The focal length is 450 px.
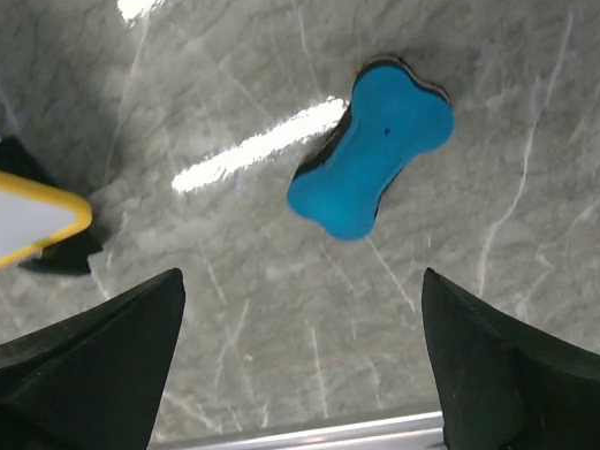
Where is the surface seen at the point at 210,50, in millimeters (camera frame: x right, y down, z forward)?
(-35, -69, 179)

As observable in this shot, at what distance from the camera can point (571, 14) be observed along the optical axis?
14.8 cm

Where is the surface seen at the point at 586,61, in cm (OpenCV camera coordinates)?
(10.2, -5.8, 15.5)

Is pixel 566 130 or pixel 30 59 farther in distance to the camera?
pixel 30 59

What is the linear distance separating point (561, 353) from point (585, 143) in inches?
4.92

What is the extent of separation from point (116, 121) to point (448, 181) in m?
0.150

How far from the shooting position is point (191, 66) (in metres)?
0.184

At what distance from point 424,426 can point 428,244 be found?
0.153 metres

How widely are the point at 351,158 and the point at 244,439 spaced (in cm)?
27.1

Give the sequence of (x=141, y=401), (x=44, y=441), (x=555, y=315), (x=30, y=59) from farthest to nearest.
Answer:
1. (x=555, y=315)
2. (x=30, y=59)
3. (x=141, y=401)
4. (x=44, y=441)

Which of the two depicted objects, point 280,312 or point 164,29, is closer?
point 164,29

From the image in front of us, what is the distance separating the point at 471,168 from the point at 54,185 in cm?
20.3

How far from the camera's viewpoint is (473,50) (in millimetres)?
160

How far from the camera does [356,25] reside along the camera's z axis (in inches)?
6.43

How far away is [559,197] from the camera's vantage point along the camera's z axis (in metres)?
0.187

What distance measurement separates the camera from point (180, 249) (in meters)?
0.245

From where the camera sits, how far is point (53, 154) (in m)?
0.223

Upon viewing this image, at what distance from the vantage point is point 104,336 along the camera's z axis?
0.098m

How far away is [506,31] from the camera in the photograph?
155mm

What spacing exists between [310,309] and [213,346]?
0.077 meters

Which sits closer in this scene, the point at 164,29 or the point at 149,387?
the point at 149,387

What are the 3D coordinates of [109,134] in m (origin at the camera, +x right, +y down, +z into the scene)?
(-0.087, -0.042, 0.210)

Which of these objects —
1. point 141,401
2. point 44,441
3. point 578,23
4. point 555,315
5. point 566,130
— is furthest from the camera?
point 555,315
